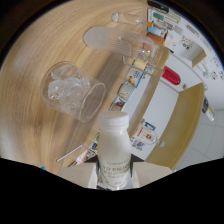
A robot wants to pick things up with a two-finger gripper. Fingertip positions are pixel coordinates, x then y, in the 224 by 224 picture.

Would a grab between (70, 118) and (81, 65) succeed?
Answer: Yes

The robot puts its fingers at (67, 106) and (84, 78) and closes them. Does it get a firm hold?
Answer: No

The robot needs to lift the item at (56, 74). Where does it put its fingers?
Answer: [[64, 118], [91, 67]]

